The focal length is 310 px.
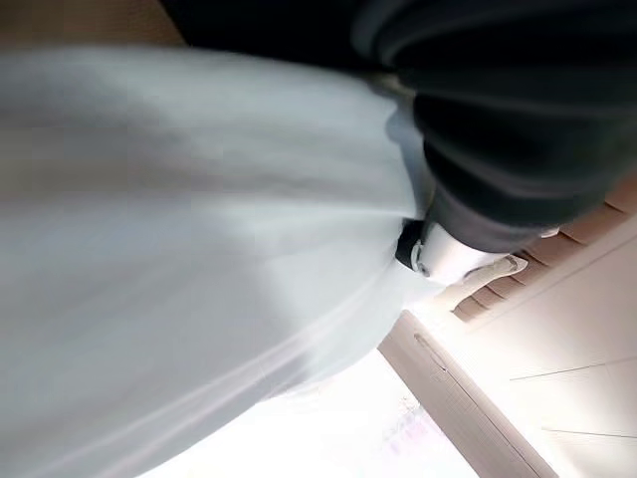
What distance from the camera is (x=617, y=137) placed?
123mm

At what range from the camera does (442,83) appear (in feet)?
0.419

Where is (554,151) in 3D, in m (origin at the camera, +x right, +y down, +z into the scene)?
(0.093, -0.043, 0.127)

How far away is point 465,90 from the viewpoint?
0.400 ft

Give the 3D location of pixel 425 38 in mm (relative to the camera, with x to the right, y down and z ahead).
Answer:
(39, -85, 122)

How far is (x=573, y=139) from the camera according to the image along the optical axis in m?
0.123

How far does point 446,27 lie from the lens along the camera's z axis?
0.371 feet

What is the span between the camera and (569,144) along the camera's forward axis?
125 millimetres

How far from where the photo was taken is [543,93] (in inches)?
4.23

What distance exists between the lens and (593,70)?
3.77 inches

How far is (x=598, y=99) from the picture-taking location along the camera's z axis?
10.2cm
